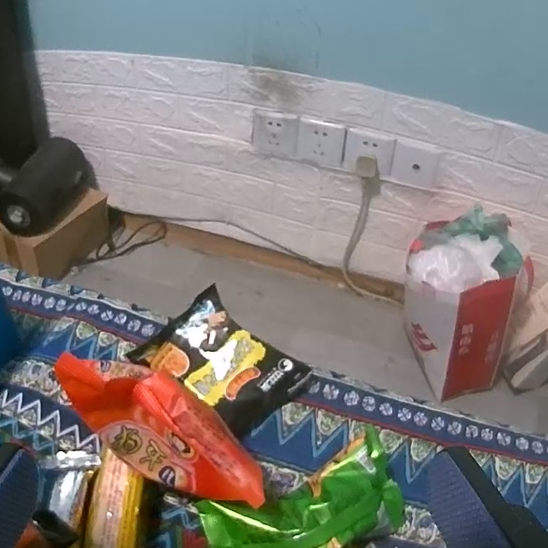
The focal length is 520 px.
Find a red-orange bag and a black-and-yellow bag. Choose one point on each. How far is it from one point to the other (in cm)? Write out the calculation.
Red-orange bag: at (173, 433), depth ≈ 29.5 cm
Black-and-yellow bag: at (223, 358), depth ≈ 37.9 cm
Gap across the image ≈ 4.6 cm
Depth gap = 37.9 − 29.5 = 8.4 cm
Straight-line distance = √(gap across the image² + depth gap²) = √(4.6² + 8.4²) = 9.6 cm
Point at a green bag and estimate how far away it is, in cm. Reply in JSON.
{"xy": [307, 516], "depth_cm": 28.4}
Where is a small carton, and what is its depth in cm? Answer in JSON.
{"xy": [70, 238], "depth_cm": 103.5}
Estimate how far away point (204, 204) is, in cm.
105.5
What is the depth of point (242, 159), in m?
0.946
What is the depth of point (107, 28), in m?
0.855
